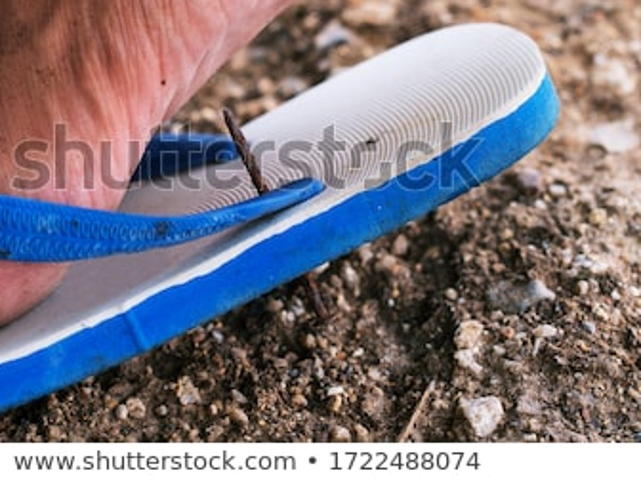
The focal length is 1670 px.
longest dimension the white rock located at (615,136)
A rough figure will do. Approximately 2 cm.
